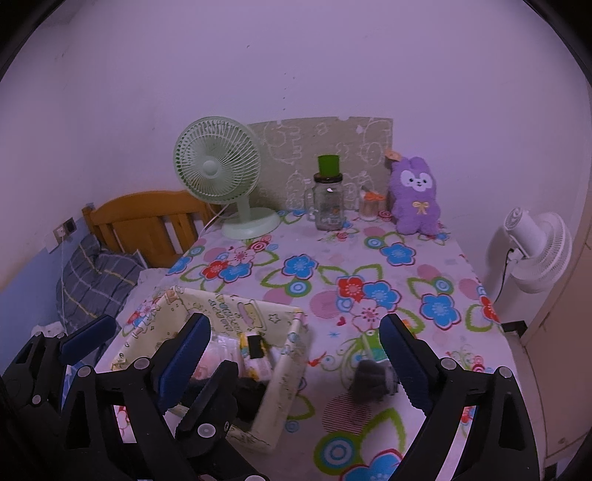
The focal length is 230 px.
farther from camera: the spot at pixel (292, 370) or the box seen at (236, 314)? The box seen at (236, 314).
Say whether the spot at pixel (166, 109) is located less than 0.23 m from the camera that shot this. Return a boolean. False
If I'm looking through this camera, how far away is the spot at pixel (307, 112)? Approx. 0.544 m.
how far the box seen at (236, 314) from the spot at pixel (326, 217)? Approx. 0.357 m.
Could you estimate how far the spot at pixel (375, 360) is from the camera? Approx. 0.252 m.
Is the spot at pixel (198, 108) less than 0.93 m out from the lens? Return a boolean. True
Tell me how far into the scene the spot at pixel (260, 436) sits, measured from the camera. Approx. 0.137 m.
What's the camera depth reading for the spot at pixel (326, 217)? Approx. 0.552 m.
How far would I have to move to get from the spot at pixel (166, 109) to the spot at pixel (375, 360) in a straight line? Approx. 0.888 m.
